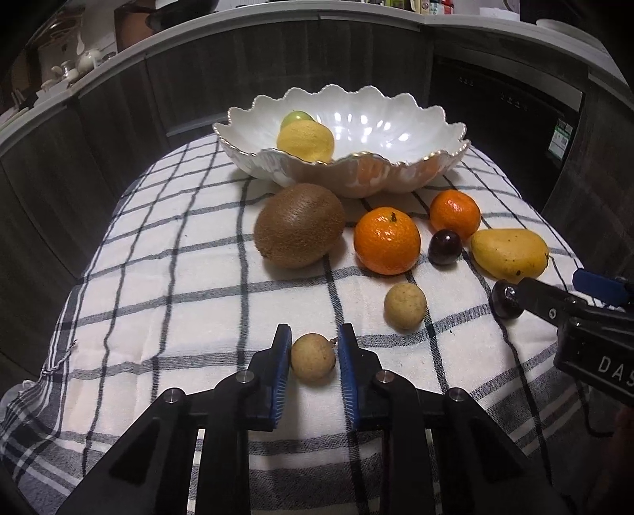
1. I'm wondering how far pixel (237, 163) is from pixel (214, 379).
[A] 17.6cm
[B] 63.0cm
[C] 33.3cm
A
2. which is deeper pixel (320, 191) or pixel (237, 163)
[A] pixel (237, 163)
[B] pixel (320, 191)
A
3. Give me the difference in range between pixel (157, 243) and pixel (410, 259), the first being farther.
[A] 4.7cm
[B] 2.2cm
[C] 10.0cm
A
4. Depth estimate for pixel (322, 147), please.
[A] 21.9cm
[B] 102.7cm
[C] 47.4cm
A
5. Please tell me the depth of pixel (489, 386) as seen from the camera.
[A] 10.7cm
[B] 5.0cm
[C] 50.5cm
[D] 23.3cm
A
6. How far is pixel (214, 379) from me, looking through this camera?
[A] 48.4cm
[B] 24.3cm
[C] 96.5cm
[D] 12.2cm
D
